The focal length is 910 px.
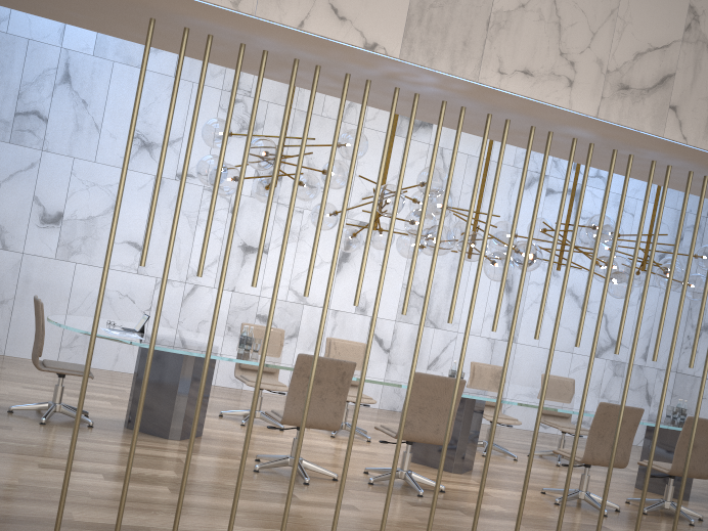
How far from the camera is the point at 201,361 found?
7817mm

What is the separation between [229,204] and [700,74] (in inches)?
316

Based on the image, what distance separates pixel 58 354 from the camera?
11.0 meters

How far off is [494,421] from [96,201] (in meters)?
7.89

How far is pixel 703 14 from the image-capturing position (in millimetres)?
4333

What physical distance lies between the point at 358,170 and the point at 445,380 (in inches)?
215

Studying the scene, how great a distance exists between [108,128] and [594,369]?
7965 mm

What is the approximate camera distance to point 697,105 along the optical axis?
171 inches

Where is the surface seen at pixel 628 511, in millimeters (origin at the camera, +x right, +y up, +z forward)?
(2572, -2301, 8507)

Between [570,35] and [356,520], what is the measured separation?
357cm

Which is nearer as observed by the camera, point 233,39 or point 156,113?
point 233,39

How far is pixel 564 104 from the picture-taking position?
4070mm

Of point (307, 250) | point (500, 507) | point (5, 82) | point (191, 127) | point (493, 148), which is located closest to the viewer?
point (191, 127)

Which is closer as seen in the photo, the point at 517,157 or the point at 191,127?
the point at 191,127

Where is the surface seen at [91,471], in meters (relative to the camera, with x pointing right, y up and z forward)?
(-1.78, -1.40, 6.06)

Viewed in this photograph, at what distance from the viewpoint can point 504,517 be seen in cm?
717

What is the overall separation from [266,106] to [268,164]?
4.44m

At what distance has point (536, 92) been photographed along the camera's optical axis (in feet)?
13.2

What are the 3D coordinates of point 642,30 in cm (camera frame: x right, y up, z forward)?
(130, 107, 421)

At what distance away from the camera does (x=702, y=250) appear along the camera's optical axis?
9732 mm

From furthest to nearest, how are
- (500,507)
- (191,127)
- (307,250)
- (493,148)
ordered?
1. (493,148)
2. (307,250)
3. (500,507)
4. (191,127)

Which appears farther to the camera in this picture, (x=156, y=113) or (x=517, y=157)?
(x=517, y=157)

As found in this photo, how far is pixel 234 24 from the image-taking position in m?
3.69
